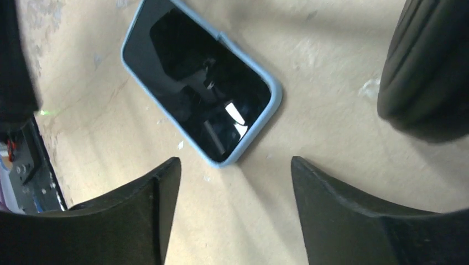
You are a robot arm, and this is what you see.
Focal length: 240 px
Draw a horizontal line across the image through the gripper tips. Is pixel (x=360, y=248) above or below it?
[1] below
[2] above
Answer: [1] below
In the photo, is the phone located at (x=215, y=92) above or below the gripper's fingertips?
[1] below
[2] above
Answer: [2] above
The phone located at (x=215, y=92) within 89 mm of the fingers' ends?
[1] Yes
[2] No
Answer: [1] Yes
